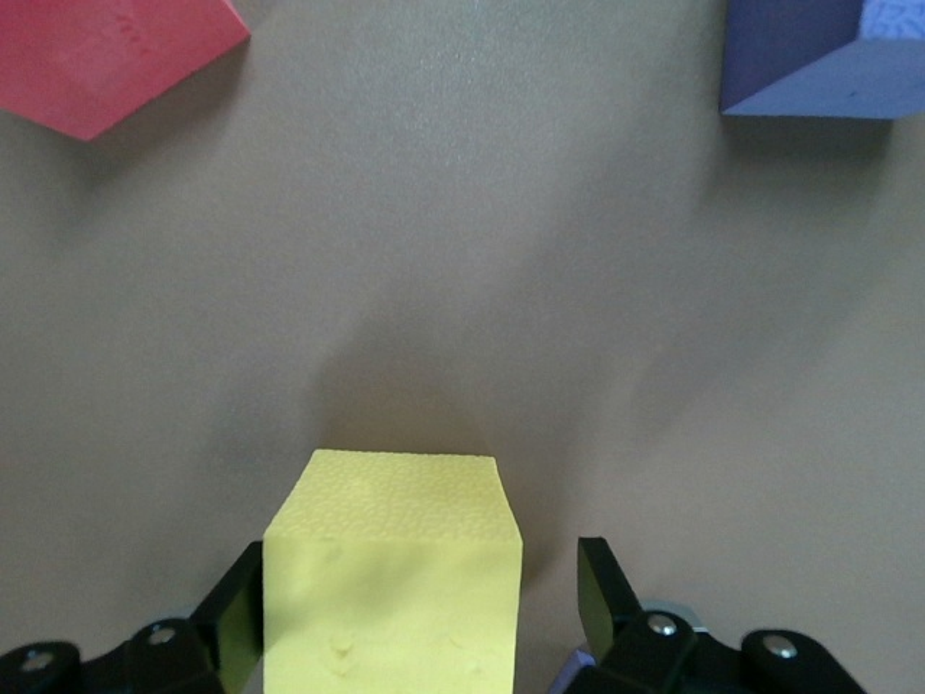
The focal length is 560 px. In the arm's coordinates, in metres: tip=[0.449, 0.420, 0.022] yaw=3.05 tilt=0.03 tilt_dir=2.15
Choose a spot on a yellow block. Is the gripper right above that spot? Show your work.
Yellow block: at (390, 580)
Going straight down, the gripper lands at: (428, 553)
Error right in the image ≈ -0.007 m
Error up in the image ≈ 0.012 m, ignoring height (the point only appears below the landing spot because of the viewpoint)
Image right, in the arm's axes = (cos(yaw), sin(yaw)) = (cos(3.05), sin(3.05)) = (-0.996, 0.091)
Image up, in the arm's axes = (-sin(yaw), cos(yaw)) = (-0.091, -0.996)
Move = error right · image right + error up · image up = -0.007 · (-0.996, 0.091) + 0.012 · (-0.091, -0.996) = (0.006, -0.013) m
Goal = tip + move = (0.449, 0.420) + (0.006, -0.013) = (0.455, 0.407) m
Distance to move = √(0.006² + (-0.013)²) = 0.014 m
Lined up (within 0.02 m)? 0.014 < 0.02, so yes
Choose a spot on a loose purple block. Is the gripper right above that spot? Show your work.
Loose purple block: at (817, 60)
Going straight down, the gripper lands at: (428, 553)
Error right in the image ≈ 0.096 m
Error up in the image ≈ 0.131 m
Image right, in the arm's axes = (cos(yaw), sin(yaw)) = (cos(3.05), sin(3.05)) = (-0.996, 0.091)
Image up, in the arm's axes = (-sin(yaw), cos(yaw)) = (-0.091, -0.996)
Move = error right · image right + error up · image up = 0.096 · (-0.996, 0.091) + 0.131 · (-0.091, -0.996) = (-0.108, -0.122) m
Goal = tip + move = (0.449, 0.420) + (-0.108, -0.122) = (0.341, 0.298) m
Distance to move = √((-0.108)² + (-0.122)²) = 0.163 m
Lined up (within 0.02 m)? 0.163 ≥ 0.02, so no
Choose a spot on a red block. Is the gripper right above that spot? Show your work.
Red block: at (101, 60)
Going straight down, the gripper lands at: (428, 553)
Error right in the image ≈ -0.079 m
Error up in the image ≈ 0.135 m
Image right, in the arm's axes = (cos(yaw), sin(yaw)) = (cos(3.05), sin(3.05)) = (-0.996, 0.091)
Image up, in the arm's axes = (-sin(yaw), cos(yaw)) = (-0.091, -0.996)
Move = error right · image right + error up · image up = -0.079 · (-0.996, 0.091) + 0.135 · (-0.091, -0.996) = (0.066, -0.142) m
Goal = tip + move = (0.449, 0.420) + (0.066, -0.142) = (0.515, 0.278) m
Distance to move = √(0.066² + (-0.142)²) = 0.157 m
Lined up (within 0.02 m)? 0.157 ≥ 0.02, so no
